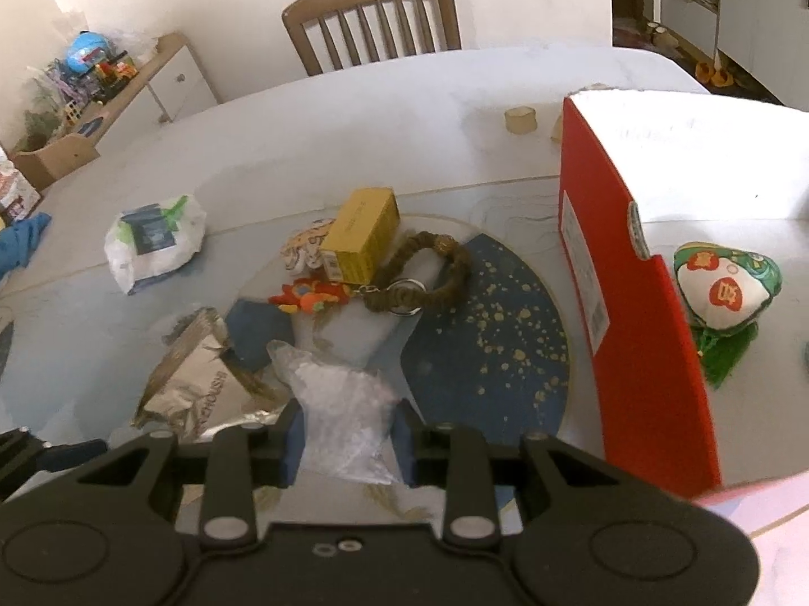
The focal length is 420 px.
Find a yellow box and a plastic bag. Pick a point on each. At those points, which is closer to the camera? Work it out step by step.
Yellow box: pixel (355, 245), depth ≈ 26.5 cm
Plastic bag: pixel (150, 240), depth ≈ 36.0 cm
Depths: 26.5 < 36.0
Closer: yellow box
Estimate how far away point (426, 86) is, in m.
0.435
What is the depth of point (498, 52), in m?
0.447
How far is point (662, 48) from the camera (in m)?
1.640
